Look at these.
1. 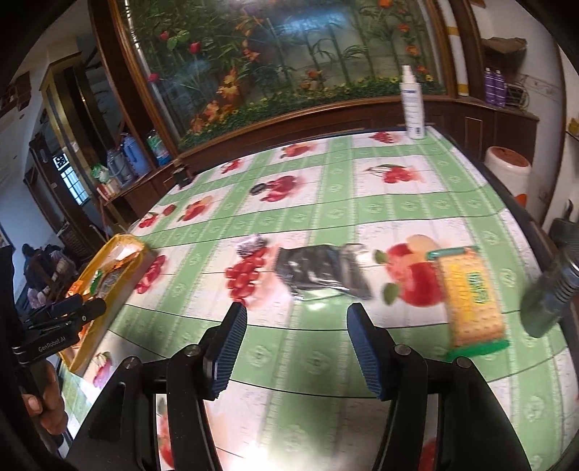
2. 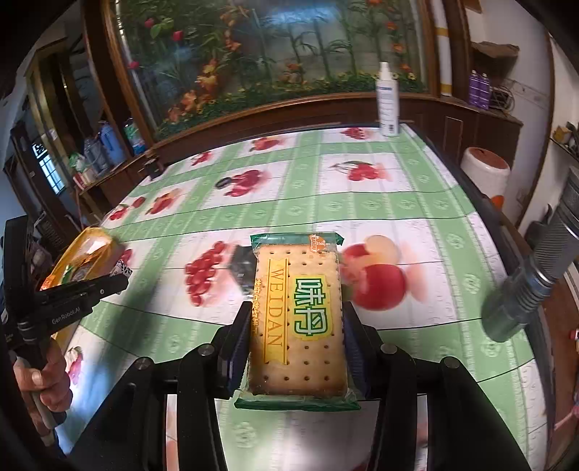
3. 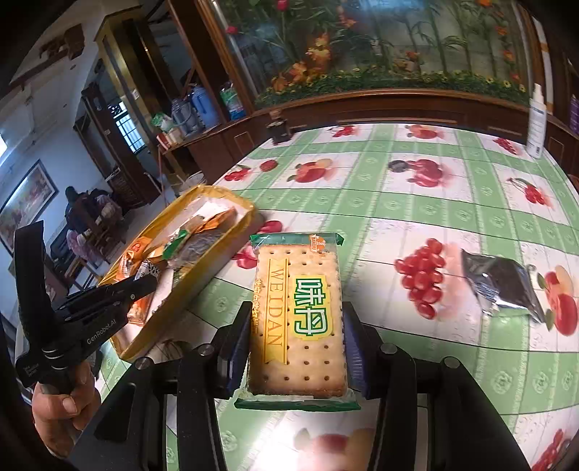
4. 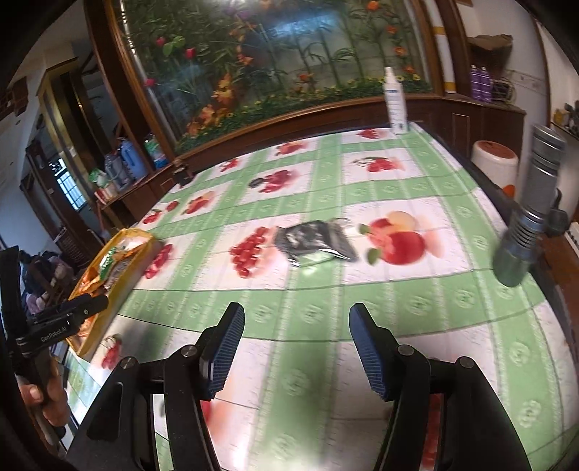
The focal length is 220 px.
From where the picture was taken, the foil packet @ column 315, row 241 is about nine inches away.
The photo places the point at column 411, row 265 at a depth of eight inches.
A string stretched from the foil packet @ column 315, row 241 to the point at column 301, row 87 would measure forty-seven inches.
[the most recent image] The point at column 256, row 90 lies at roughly forty-two inches from the camera.
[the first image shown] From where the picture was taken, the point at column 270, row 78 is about thirty-eight inches away.
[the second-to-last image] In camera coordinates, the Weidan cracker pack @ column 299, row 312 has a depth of four inches.
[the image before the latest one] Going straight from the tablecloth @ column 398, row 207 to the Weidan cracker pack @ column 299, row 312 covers nine inches.
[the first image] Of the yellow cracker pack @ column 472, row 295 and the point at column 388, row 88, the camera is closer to the yellow cracker pack @ column 472, row 295.
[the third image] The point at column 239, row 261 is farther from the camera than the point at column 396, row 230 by two inches.
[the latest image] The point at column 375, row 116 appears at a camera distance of forty inches.
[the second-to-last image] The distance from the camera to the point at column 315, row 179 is fifteen inches.
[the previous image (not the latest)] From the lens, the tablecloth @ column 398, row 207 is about ten inches away.
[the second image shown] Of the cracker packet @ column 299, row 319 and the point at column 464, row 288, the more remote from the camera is the point at column 464, row 288.
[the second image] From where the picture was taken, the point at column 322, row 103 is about thirty-eight inches away.
